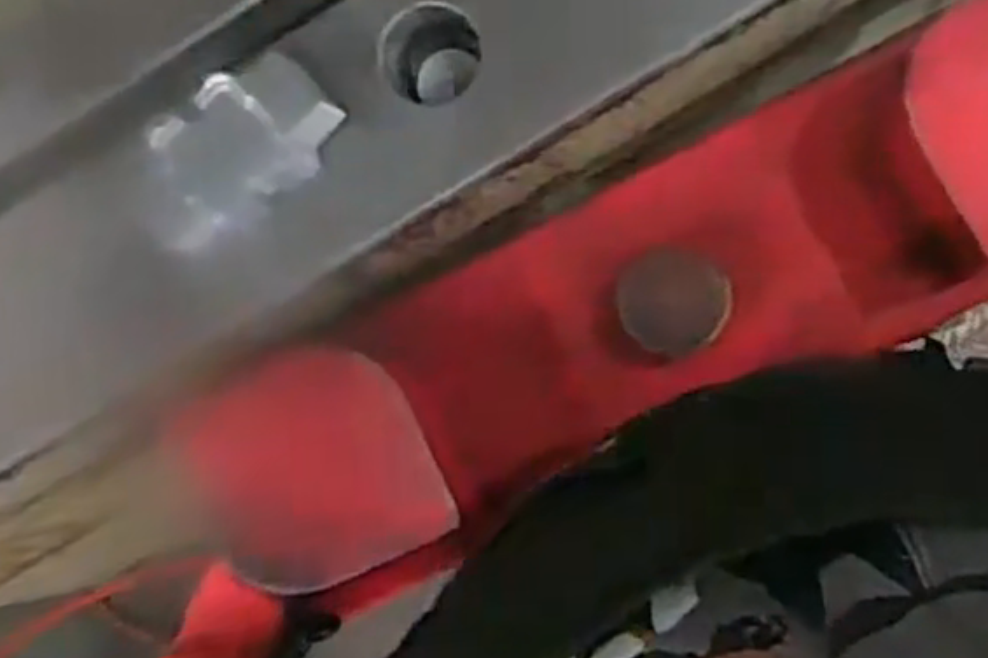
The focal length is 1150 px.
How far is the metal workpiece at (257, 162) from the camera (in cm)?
56.7
